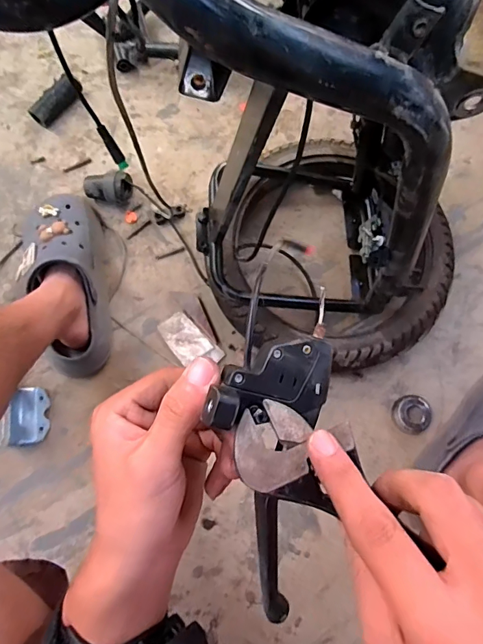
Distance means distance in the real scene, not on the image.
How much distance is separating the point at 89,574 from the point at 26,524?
1.346 ft

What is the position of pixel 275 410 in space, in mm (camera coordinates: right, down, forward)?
(16, 43, 207)

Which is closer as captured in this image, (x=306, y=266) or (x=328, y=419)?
(x=328, y=419)

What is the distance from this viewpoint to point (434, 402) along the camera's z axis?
627 mm

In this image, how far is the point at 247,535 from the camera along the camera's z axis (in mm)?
578

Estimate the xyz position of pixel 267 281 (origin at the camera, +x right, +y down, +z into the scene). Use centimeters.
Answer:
(4.0, -6.2, 66.3)

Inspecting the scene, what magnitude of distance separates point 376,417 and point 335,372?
0.293 ft

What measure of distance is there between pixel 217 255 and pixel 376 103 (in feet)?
1.156

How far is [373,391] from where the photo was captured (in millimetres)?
634

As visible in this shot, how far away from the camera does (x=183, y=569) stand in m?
0.568

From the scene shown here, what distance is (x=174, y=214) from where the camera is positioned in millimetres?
695

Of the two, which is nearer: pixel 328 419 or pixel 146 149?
pixel 328 419

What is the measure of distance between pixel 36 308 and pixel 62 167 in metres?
0.330

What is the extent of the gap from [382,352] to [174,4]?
0.486m

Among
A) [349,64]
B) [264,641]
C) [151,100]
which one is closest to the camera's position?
[349,64]

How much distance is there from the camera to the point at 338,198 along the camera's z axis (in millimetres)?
712

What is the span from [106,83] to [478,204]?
2.186 feet

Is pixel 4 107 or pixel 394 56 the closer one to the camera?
pixel 394 56

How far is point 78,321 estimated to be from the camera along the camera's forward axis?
58.8 centimetres

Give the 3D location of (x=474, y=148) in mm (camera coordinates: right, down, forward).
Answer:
(404, -300, 747)

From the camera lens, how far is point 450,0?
0.274 metres

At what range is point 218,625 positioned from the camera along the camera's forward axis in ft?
1.797

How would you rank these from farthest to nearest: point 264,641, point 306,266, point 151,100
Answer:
point 151,100 → point 306,266 → point 264,641
